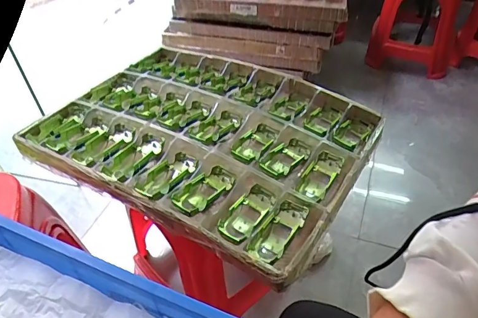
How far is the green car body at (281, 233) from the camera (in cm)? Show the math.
Opposite edges: (298, 204), (258, 260)
Physical span ~ 11.6 cm
Span in pixels = sqrt((298 - 258)**2 + (260 - 204)**2) = 69 px
Focal length ~ 400 px
Depth = focal length * physical span / span in pixels = 400 * 11.6 / 69 = 67.2 cm
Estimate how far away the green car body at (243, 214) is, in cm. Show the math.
Opposite edges: (265, 189), (225, 238)
Physical span ~ 11.0 cm
Span in pixels = sqrt((265 - 225)**2 + (238 - 189)**2) = 63 px
Depth = focal length * physical span / span in pixels = 400 * 11.0 / 63 = 69.8 cm
